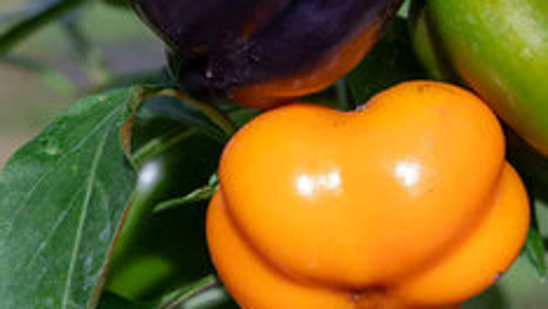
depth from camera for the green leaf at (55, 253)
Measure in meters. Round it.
approx. 0.40 m
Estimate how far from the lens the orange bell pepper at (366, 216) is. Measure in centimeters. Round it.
approx. 41 cm
